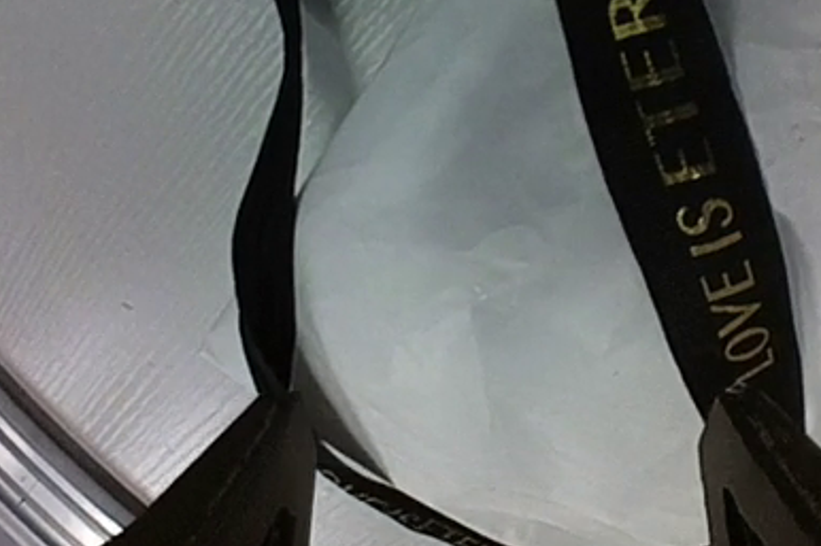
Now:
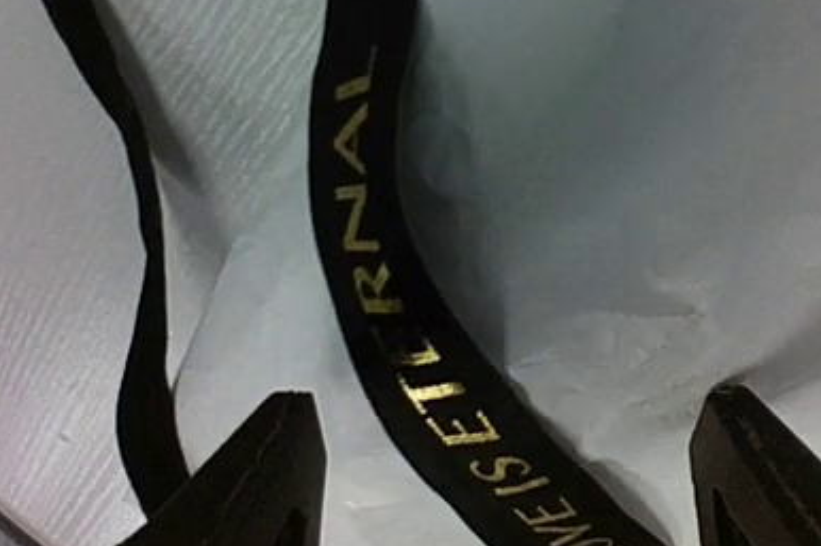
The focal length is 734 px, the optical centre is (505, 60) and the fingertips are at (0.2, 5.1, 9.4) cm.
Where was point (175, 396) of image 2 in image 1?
[300, 202]
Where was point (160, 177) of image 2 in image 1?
[299, 16]
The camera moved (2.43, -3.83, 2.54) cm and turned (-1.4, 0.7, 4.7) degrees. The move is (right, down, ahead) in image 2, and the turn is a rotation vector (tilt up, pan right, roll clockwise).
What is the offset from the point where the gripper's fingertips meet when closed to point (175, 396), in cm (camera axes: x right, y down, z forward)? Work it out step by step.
Match in image 1: (300, 202)
Lens distortion: too large to triangulate
Estimated depth: about 13.8 cm
Right of the camera: about -7.2 cm
Down from the camera: about 7.3 cm
Offset = (right, down, depth) - fingertips = (-7.2, 7.3, 13.8) - (0.2, 5.1, 9.4) = (-7.4, 2.2, 4.4) cm
Would the fingertips close on that exact spot? no
